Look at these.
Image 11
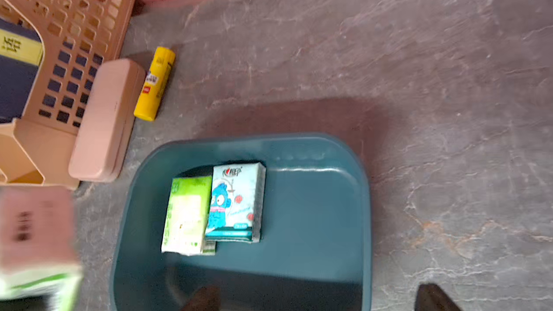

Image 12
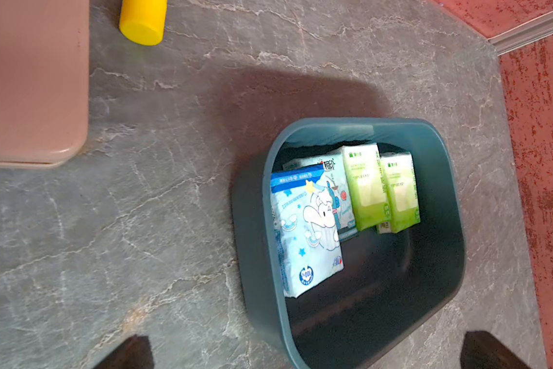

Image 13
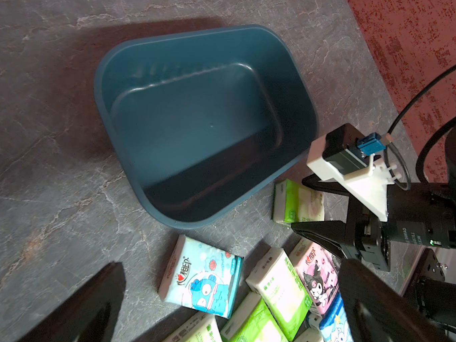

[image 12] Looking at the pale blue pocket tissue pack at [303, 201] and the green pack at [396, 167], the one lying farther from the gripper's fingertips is the green pack.
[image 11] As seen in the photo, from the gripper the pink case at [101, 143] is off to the left.
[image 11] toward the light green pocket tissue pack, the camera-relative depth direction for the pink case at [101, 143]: closer
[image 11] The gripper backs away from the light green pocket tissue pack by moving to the right.
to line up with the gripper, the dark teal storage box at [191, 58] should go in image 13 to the right.
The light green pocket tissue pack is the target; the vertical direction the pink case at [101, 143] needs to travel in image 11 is down.
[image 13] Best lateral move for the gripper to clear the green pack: left.
